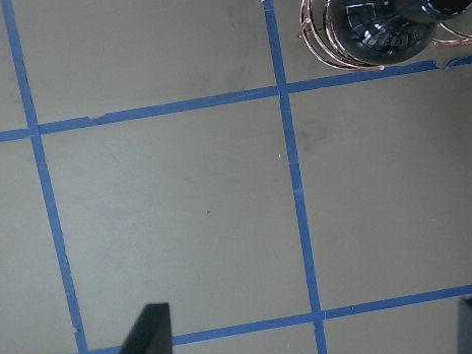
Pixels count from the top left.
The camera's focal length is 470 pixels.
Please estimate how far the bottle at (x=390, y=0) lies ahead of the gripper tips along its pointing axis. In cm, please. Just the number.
11.8
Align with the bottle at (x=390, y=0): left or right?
right
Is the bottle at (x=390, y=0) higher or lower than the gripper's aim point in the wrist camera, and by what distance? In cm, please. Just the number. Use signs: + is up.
+12.6
